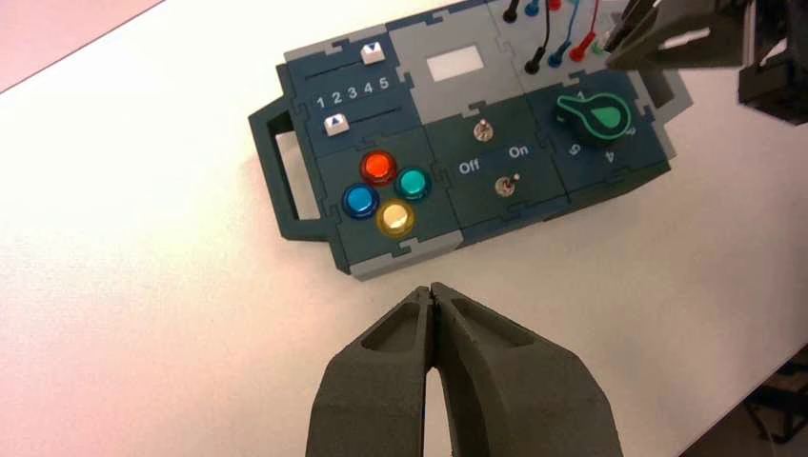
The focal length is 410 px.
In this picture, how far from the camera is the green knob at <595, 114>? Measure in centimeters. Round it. Approximately 35 cm.
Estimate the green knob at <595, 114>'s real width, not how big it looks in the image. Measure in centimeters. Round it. Approximately 6 cm.
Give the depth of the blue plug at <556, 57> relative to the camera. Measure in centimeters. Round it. Approximately 37 cm.
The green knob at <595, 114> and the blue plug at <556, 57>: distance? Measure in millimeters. Approximately 66 mm.
